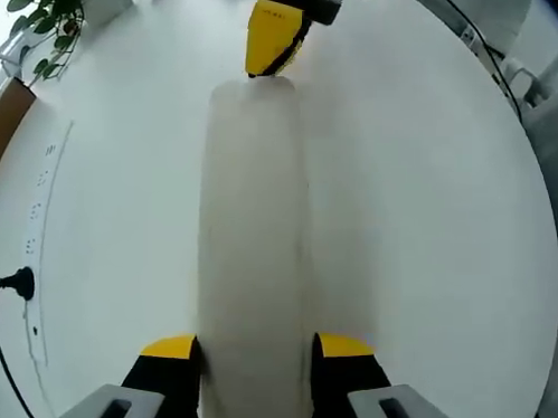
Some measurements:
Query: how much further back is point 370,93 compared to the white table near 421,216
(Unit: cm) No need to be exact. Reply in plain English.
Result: by 3 cm
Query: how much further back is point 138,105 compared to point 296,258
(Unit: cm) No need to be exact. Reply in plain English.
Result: by 8 cm
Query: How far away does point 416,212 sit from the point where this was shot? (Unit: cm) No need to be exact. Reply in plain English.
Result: It's roughly 14 cm from the lens.
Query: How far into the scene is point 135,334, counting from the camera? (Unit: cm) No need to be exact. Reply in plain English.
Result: I'd say 12 cm.
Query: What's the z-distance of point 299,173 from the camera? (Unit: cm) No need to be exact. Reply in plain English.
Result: Close to 12 cm.
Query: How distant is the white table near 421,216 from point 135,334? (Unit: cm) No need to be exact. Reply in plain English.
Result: Around 21 cm.
